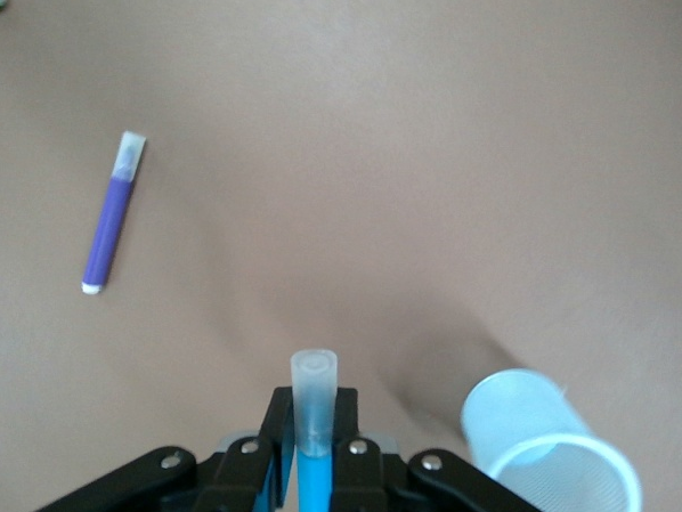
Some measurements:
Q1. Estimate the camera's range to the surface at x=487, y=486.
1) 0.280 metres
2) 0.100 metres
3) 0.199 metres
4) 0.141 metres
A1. 2

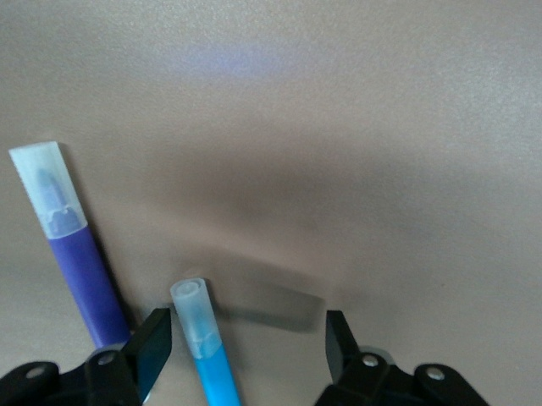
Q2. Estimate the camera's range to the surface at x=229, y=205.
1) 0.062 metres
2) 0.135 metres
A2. 2

